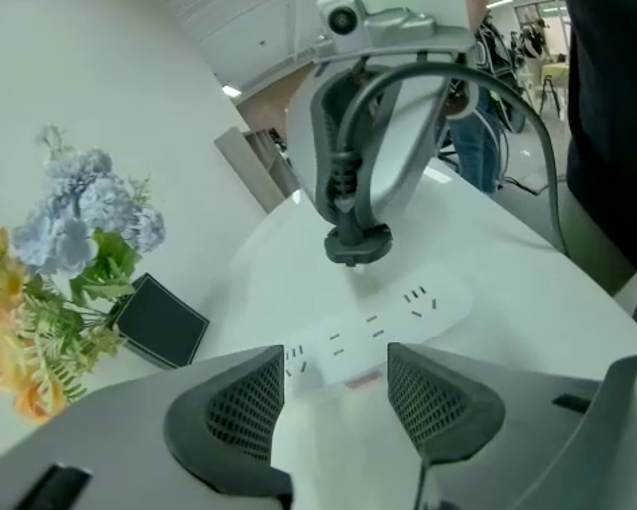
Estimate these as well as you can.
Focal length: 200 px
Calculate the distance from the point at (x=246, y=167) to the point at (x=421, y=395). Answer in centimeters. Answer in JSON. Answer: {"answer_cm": 112.1}
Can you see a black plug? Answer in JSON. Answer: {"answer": true}
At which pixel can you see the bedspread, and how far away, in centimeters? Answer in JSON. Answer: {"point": null, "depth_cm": null}
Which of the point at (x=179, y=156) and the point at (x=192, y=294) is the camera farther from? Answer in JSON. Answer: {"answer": "point at (x=179, y=156)"}
